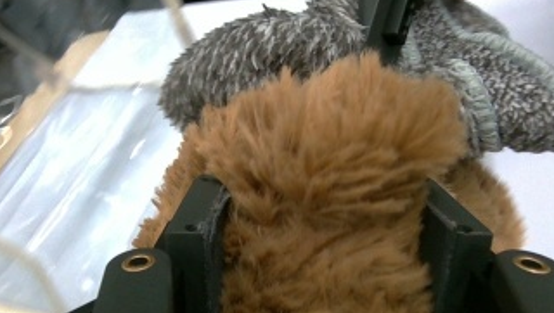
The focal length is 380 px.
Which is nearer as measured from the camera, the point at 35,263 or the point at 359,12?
the point at 359,12

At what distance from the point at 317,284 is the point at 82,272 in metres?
0.255

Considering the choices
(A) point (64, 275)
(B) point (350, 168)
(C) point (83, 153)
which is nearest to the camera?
(B) point (350, 168)

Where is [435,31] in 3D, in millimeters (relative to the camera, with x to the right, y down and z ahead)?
(64, -50, 153)

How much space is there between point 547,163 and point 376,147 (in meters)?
0.216

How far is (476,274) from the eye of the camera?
0.239ft

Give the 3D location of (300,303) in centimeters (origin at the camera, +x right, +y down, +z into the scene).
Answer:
(0.5, 3.2, 8.0)

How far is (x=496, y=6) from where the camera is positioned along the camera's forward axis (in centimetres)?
34.1

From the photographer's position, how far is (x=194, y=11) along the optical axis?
47.0 cm

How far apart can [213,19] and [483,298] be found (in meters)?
0.435

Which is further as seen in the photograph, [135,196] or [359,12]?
[135,196]

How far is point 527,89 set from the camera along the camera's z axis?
129 mm

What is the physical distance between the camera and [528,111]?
0.418ft

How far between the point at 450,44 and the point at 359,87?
0.078 metres

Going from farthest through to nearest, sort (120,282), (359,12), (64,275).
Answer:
(64,275) > (359,12) > (120,282)

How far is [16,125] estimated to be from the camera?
37.3 centimetres

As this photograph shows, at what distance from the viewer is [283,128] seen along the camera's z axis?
8.9cm

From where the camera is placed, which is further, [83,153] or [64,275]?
[83,153]

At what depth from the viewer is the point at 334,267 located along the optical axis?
0.268 feet

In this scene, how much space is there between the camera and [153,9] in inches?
19.48

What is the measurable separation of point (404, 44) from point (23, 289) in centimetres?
30.9

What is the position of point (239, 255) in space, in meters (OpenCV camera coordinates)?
(-0.008, 0.022, 0.084)

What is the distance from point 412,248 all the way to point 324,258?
0.021m
